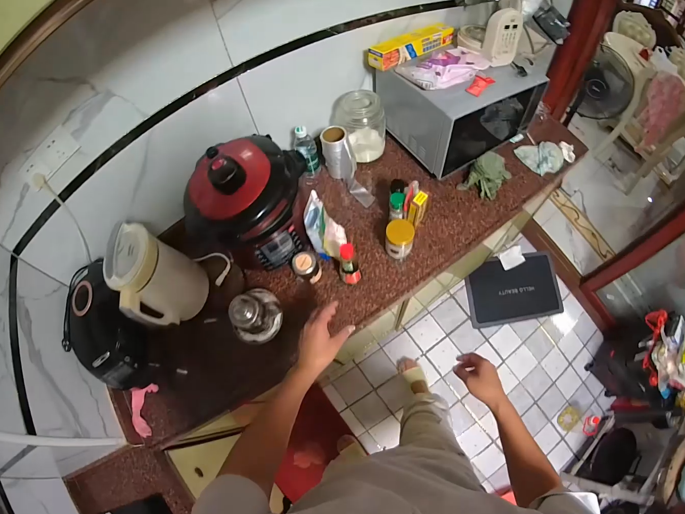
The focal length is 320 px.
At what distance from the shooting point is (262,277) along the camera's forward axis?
812 millimetres

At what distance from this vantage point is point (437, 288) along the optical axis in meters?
1.464

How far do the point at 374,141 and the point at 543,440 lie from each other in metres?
1.539

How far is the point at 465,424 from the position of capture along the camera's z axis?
123.9cm

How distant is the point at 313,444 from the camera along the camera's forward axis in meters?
1.179

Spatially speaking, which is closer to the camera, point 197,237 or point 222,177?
point 222,177

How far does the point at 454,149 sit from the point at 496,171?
147 mm

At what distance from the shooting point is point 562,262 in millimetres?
1442

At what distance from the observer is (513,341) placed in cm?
133.8

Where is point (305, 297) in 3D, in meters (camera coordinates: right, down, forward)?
(-0.097, 0.105, 0.804)

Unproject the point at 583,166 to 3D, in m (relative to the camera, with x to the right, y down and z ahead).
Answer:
(1.653, -0.621, 1.632)

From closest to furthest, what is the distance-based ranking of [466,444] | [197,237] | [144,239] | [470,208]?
1. [144,239]
2. [197,237]
3. [470,208]
4. [466,444]

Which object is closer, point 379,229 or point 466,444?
point 379,229

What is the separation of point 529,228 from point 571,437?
3.862 ft

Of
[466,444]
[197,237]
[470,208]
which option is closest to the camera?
[197,237]

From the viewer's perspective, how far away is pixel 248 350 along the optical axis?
114.1 centimetres

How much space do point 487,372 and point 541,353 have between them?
109.9 centimetres

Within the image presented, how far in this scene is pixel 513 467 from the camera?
15.19 inches

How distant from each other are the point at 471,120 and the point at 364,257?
0.596m

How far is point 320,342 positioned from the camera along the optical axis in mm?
560

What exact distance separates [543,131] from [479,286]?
0.825 metres

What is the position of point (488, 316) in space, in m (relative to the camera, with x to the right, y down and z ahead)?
(0.718, 0.303, 1.422)

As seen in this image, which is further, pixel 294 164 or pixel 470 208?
pixel 470 208
